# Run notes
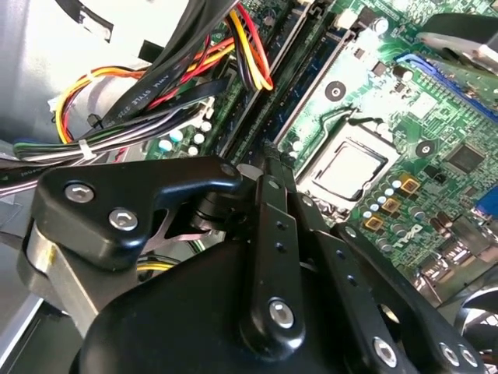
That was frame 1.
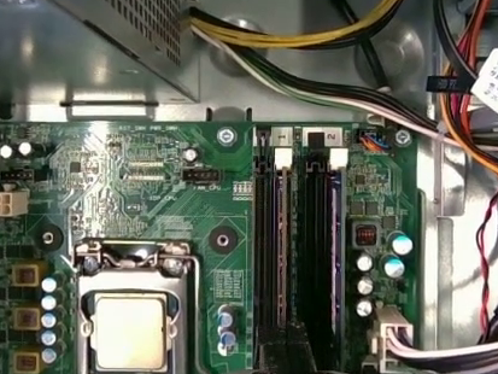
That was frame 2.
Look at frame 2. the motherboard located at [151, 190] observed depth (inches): 8.0
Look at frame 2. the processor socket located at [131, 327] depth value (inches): 7.9
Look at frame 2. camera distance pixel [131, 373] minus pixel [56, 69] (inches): 2.8
